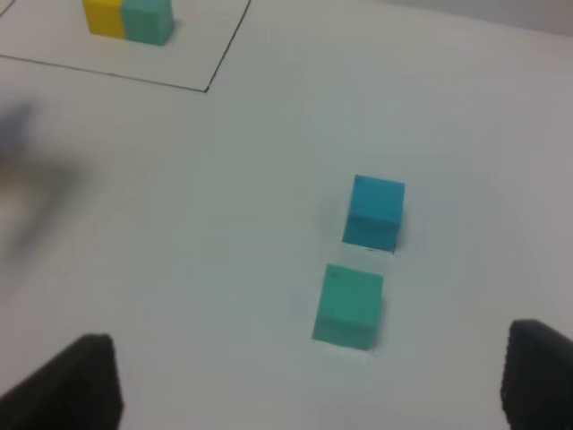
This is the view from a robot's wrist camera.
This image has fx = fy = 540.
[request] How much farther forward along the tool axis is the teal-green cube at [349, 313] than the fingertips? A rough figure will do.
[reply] 195 millimeters
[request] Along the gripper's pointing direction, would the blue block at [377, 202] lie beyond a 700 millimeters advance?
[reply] No
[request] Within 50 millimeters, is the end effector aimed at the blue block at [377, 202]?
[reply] No
